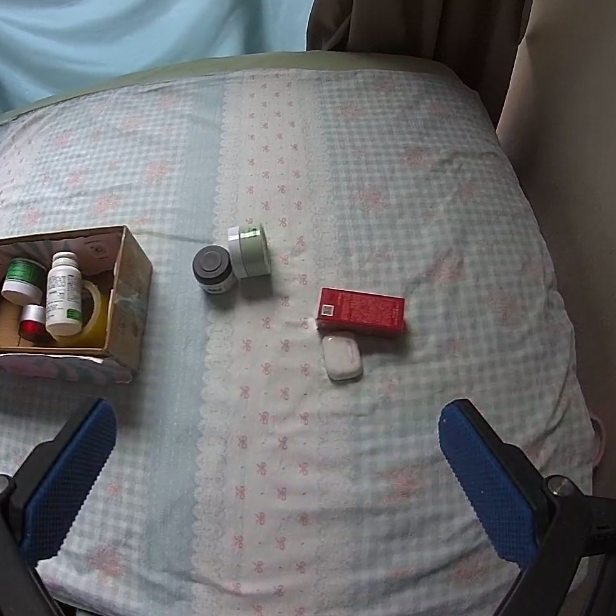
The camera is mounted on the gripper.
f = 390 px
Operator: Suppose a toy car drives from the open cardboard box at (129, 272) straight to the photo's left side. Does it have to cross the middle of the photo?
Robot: no
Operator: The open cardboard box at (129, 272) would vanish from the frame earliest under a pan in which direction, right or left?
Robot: right
